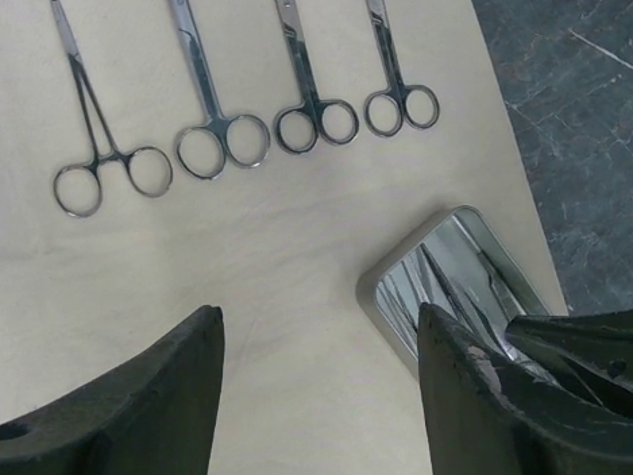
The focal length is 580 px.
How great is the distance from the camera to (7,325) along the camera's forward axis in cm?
29.7

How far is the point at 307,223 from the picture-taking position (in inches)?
13.62

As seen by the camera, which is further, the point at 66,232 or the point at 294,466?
the point at 294,466

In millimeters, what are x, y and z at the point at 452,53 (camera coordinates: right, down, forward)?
(89, -120, 381)

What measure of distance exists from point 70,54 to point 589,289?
14.20 inches

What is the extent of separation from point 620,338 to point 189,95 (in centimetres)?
24.9

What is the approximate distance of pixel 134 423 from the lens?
7.9 cm

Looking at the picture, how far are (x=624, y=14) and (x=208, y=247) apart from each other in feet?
1.15

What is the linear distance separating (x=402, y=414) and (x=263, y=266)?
12.6cm

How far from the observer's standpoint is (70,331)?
306 millimetres

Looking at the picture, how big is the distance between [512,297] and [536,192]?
0.247ft

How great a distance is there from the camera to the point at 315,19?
1.167ft

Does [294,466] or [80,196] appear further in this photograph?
[294,466]

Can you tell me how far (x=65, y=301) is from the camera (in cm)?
30.6

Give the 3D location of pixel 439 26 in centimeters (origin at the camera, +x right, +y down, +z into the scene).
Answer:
(8.0, -13.8, 38.0)

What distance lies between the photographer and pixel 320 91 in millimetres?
354

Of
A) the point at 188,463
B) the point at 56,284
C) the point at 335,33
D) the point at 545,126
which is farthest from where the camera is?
the point at 545,126

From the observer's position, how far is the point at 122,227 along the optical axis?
1.038ft

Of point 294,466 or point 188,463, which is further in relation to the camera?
point 294,466

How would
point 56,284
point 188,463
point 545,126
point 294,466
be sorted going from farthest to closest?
1. point 545,126
2. point 294,466
3. point 56,284
4. point 188,463

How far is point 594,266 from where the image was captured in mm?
407

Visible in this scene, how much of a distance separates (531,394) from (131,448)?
0.192 feet

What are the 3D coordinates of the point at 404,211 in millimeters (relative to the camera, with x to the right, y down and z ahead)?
(55, -16, 365)
